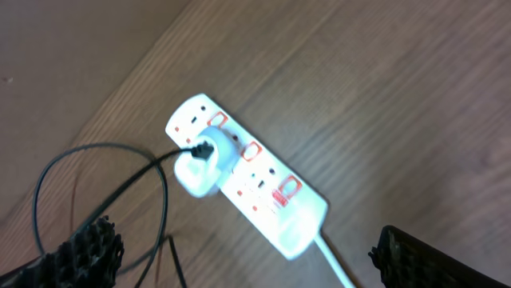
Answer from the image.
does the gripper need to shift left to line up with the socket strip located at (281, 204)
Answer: nope
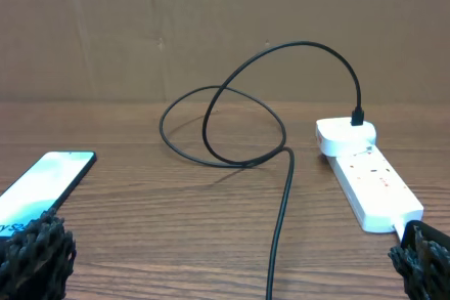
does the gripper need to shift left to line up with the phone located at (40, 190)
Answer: yep
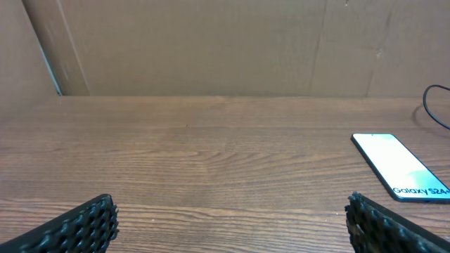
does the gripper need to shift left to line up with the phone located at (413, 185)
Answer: nope
